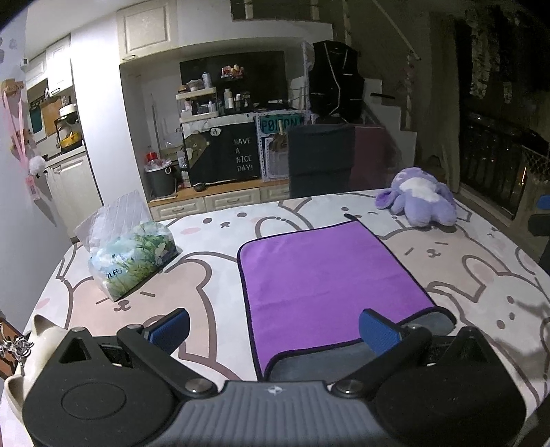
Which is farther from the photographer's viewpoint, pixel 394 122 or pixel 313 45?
pixel 394 122

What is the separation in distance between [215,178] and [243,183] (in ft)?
0.813

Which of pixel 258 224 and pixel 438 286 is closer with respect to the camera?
pixel 438 286

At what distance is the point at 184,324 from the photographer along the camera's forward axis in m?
0.133

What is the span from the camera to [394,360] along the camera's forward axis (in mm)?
70

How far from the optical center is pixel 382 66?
5.528ft

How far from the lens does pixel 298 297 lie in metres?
0.395

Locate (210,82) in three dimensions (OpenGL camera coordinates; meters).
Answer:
(-0.513, 1.362, -1.699)

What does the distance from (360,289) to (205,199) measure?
1940 mm

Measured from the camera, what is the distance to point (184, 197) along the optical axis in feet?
6.822

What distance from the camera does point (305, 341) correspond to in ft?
1.078

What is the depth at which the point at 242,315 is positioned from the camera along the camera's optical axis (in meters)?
0.381

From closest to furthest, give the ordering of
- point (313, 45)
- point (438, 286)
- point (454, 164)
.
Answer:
point (438, 286)
point (313, 45)
point (454, 164)

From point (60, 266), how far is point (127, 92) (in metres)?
1.772

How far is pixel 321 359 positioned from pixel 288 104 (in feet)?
7.751

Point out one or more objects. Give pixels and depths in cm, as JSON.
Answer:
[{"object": "purple plush toy", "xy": [419, 199], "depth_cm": 53.4}, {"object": "purple towel", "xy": [326, 278], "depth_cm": 42.8}, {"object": "dark chair", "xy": [321, 158], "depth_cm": 125.3}]

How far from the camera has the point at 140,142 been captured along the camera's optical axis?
1.840 meters

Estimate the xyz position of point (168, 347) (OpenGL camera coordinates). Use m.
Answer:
(-0.052, -0.047, -0.113)
